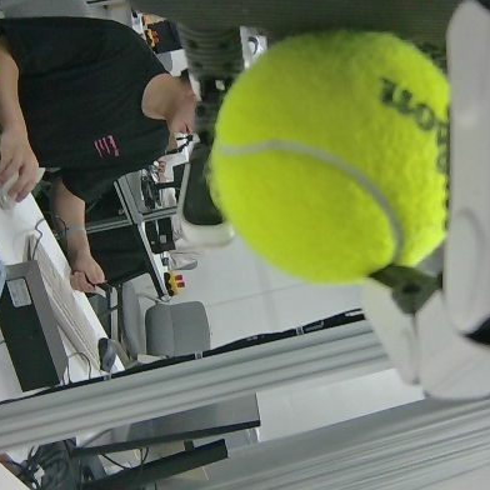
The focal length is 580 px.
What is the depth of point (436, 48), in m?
0.118
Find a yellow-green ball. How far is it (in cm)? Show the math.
Pixel: (330, 161)
Endpoints: (326, 282), (332, 33)
Size in the image = √((332 - 326)² + (282 - 33)²) = 249 px
True size ≈ 5.1 cm
Depth = focal length · true size / size in the image = 580 · 5.1 / 249 = 11.9 cm
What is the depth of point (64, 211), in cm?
151.1
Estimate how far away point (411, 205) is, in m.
0.112
